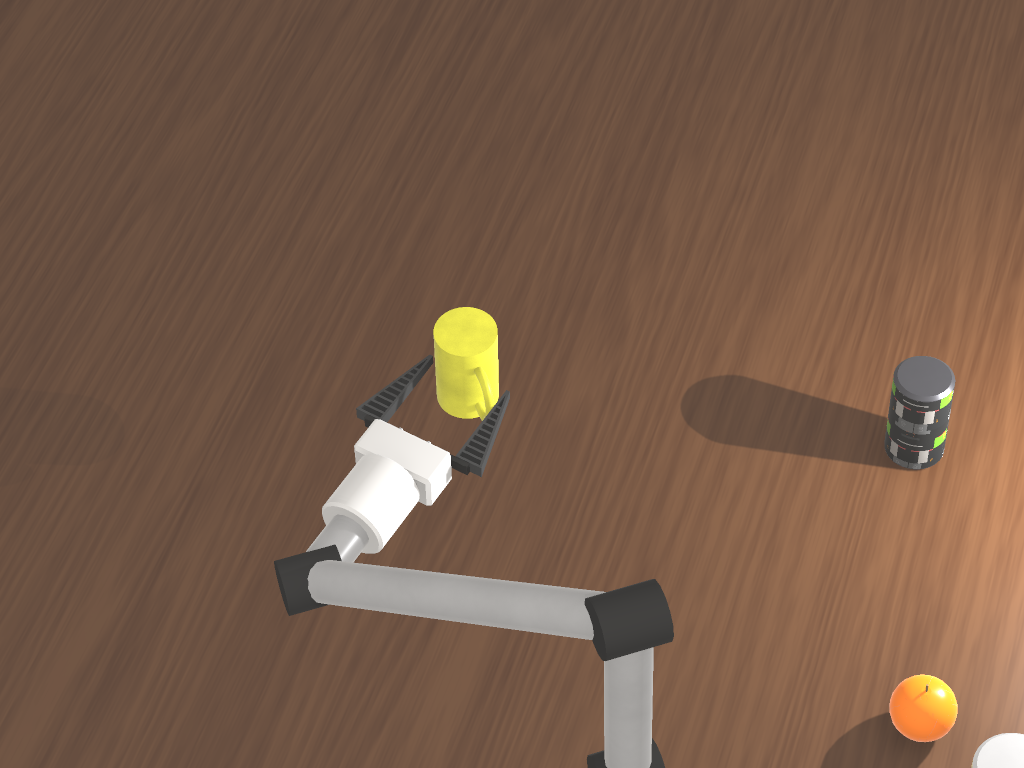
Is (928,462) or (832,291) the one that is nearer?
(928,462)

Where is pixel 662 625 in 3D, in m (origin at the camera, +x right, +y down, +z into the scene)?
(0.130, 0.208, 2.076)

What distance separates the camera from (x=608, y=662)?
83.67 inches

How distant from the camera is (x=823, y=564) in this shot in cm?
258.0

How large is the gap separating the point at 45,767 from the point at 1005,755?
0.961 metres

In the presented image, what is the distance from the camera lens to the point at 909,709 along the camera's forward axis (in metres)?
2.391

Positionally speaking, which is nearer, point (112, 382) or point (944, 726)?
point (944, 726)

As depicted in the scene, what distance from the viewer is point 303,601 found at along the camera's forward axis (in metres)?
2.369

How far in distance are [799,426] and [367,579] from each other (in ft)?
2.055

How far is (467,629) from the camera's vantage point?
253.7 centimetres

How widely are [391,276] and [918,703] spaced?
0.860 meters

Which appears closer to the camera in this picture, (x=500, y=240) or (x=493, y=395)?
(x=493, y=395)

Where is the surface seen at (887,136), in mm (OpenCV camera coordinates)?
(470, -310, 3016)

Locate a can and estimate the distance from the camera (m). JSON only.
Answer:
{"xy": [919, 412], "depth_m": 2.585}

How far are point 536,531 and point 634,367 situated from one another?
0.262 meters

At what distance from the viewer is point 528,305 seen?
2843 mm

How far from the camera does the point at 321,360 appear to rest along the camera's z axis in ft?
9.172

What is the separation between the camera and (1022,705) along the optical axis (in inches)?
96.62
